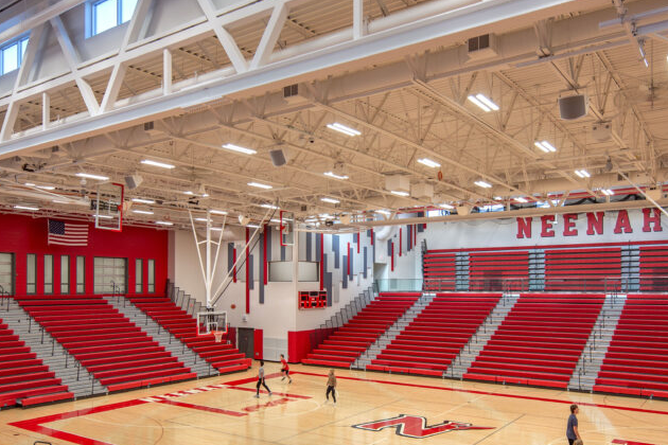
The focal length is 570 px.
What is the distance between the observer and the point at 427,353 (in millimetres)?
25874

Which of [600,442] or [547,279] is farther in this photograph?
[547,279]

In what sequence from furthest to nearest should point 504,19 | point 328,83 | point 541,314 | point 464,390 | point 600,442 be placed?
point 541,314
point 464,390
point 600,442
point 328,83
point 504,19

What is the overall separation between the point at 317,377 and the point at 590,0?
68.3 feet

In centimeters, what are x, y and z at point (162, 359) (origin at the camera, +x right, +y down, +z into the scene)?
(-731, 595, 2470)

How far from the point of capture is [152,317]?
93.6ft

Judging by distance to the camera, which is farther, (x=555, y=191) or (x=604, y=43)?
(x=555, y=191)

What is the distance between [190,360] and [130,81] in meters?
16.1

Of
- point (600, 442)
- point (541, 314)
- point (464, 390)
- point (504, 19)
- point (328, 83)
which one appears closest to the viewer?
point (504, 19)

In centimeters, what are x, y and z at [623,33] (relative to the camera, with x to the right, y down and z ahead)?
(387, -252, 746)

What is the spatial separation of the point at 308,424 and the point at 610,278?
65.8 feet

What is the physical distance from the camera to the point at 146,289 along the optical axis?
104ft

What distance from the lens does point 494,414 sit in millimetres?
16310

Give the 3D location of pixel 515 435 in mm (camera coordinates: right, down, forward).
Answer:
(4618, 5420, 13800)

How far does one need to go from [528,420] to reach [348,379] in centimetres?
941

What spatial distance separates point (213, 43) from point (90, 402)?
14.2m

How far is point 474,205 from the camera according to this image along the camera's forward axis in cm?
2198

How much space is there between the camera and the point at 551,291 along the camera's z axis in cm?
2906

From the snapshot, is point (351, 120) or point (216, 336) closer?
point (351, 120)

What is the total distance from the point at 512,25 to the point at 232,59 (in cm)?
381

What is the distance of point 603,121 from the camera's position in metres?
11.2

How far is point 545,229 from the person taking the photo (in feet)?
99.6

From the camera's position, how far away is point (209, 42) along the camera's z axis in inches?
413
